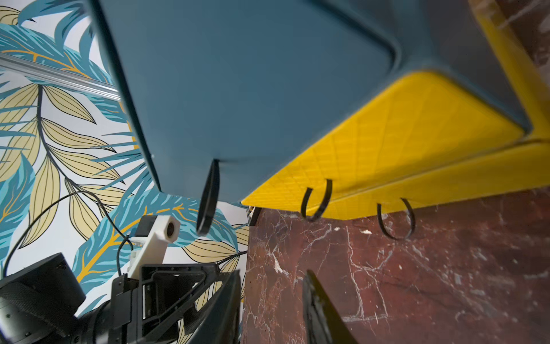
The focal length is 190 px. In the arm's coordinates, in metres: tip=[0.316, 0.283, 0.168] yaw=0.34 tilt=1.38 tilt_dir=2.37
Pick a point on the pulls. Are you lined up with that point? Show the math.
Pulls: pixel (394, 218)
Where the gripper would land if lowered vertically: (463, 293)
Error right in the image ≈ -0.029 m
Error up in the image ≈ 0.064 m
Image right, in the arm's axes = (cos(yaw), sin(yaw)) = (cos(0.34), sin(0.34)) = (0.943, 0.333)
Image up, in the arm's axes = (-sin(yaw), cos(yaw)) = (-0.333, 0.943)
Move = error right × image right + error up × image up = -0.029 × (0.943, 0.333) + 0.064 × (-0.333, 0.943) = (-0.049, 0.051) m
Goal = tip + move = (0.316, 0.283) + (-0.049, 0.051) = (0.267, 0.334) m
Distance to move = √((-0.049)² + 0.051²) = 0.071 m
Lined up (within 0.02 m)? 0.071 ≥ 0.02, so no
